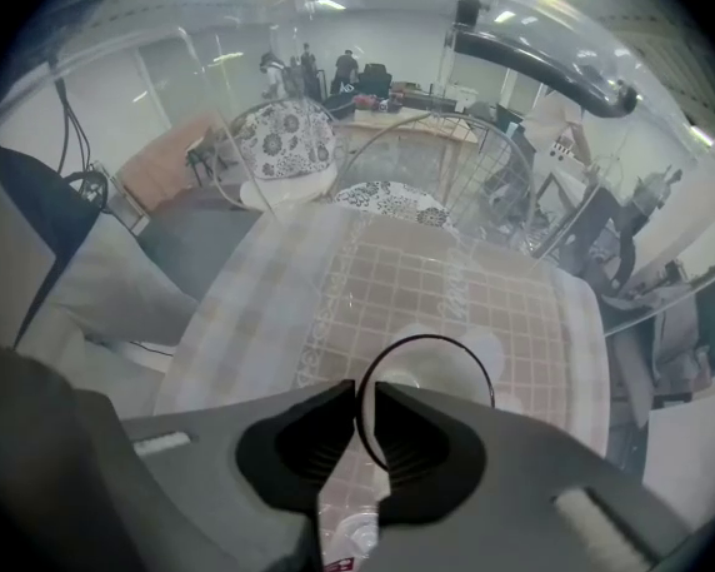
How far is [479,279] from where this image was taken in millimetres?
236

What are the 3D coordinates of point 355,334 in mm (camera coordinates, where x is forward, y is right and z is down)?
(208, -2, 55)

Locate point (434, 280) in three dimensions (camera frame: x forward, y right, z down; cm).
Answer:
(23.8, 10.2, -0.7)

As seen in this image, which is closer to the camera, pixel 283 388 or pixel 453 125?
pixel 283 388

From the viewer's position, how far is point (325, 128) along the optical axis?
652 millimetres

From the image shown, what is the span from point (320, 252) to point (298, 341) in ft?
0.405

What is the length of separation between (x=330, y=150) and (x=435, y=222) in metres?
0.529

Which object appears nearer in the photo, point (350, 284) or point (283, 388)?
point (283, 388)

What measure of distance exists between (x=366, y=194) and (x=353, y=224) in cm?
33.7

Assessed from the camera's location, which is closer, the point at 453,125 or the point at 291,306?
the point at 291,306

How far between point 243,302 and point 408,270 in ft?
0.726

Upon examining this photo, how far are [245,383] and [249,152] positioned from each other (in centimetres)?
87.1

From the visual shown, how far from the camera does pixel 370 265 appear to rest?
0.251 m

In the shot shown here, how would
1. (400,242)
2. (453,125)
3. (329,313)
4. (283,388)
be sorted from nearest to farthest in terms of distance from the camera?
(283,388) → (329,313) → (400,242) → (453,125)

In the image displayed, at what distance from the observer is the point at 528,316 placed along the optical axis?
0.204 metres

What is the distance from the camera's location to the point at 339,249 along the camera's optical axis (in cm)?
26.2

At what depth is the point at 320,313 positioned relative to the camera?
0.220m

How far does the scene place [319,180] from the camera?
661 millimetres

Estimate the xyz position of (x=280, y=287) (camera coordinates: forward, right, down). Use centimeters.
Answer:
(23.5, -9.9, 0.1)

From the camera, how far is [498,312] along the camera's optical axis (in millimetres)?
210

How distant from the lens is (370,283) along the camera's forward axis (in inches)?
9.38

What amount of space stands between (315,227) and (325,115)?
0.712 meters

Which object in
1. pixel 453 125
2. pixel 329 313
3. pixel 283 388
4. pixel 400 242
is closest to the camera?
pixel 283 388
